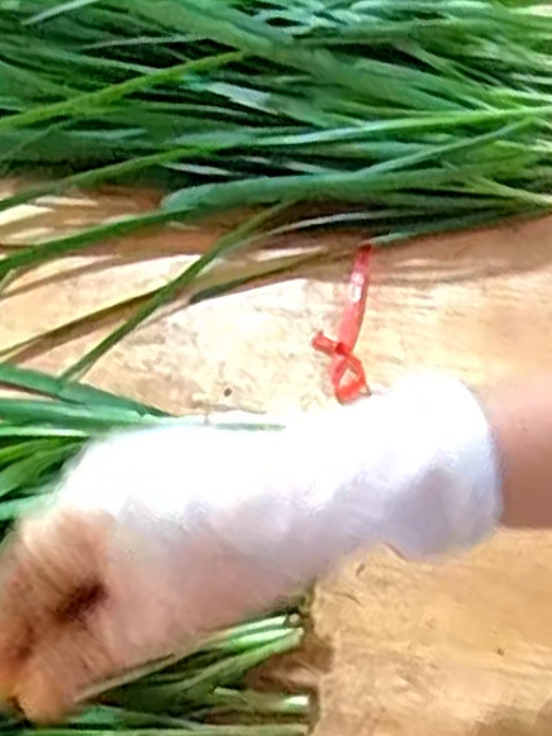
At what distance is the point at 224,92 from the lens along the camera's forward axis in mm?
496

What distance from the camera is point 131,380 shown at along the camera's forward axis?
462 mm

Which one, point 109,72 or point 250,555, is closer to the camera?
point 250,555

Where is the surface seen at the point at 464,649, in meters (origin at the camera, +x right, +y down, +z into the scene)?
(0.075, 0.113, 0.378)

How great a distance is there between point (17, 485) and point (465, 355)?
20.8 centimetres

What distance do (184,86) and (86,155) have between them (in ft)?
0.214

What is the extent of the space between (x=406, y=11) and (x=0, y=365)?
275mm

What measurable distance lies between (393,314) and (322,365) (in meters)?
0.045

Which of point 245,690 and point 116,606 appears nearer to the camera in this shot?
point 116,606

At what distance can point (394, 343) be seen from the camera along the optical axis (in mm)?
455

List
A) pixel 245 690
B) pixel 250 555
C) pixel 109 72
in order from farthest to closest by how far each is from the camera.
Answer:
1. pixel 109 72
2. pixel 245 690
3. pixel 250 555

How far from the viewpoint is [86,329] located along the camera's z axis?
0.482 metres

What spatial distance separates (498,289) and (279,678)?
210 mm

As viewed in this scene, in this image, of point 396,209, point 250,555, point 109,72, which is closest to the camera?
point 250,555

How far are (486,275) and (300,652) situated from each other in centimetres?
20.3

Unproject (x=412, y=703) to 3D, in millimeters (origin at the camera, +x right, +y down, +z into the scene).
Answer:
(54, 131, 370)

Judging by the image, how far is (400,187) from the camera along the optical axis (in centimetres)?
46.9

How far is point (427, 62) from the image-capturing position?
0.478m

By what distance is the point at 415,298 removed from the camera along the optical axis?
18.35 inches

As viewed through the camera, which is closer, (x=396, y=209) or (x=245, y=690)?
(x=245, y=690)

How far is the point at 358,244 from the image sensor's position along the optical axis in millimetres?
480

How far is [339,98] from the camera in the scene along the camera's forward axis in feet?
1.563

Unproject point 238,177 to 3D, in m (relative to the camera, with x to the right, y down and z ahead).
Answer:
(-0.019, -0.098, 0.493)
